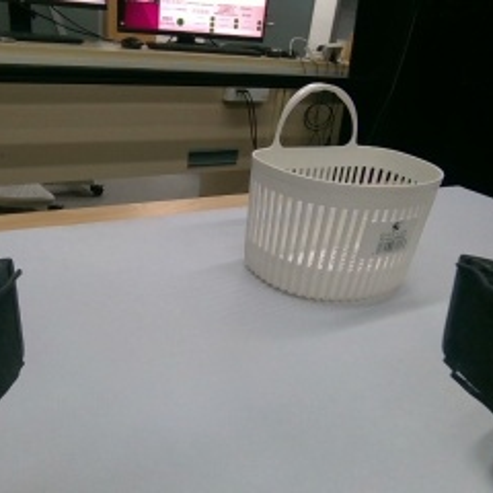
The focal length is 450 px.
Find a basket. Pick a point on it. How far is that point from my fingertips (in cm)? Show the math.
Where the fingertips would meet: at (223, 276), depth ≈ 11.4 cm
Basket: at (339, 200), depth ≈ 31.4 cm
Ahead = object depth - fingertip depth = 31.4 - 11.4 = 20.0 cm
Right of the fingertips ≈ 9.9 cm
Down from the fingertips ≈ -4.0 cm
Distance = sqrt(ahead^2 + right^2 + down^2) = sqrt(20.0^2 + 9.9^2 + (-4.0)^2) = 22.7 cm
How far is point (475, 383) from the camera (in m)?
0.082
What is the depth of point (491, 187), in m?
1.089
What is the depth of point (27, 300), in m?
0.333
